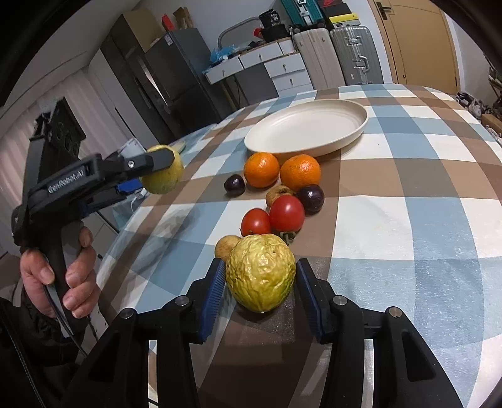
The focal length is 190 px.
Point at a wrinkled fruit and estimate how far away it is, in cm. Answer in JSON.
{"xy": [260, 264], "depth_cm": 9.9}
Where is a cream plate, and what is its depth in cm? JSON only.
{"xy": [316, 128], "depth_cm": 27.5}
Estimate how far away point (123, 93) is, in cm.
188.7
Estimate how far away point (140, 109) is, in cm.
211.8
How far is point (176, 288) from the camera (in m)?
0.174
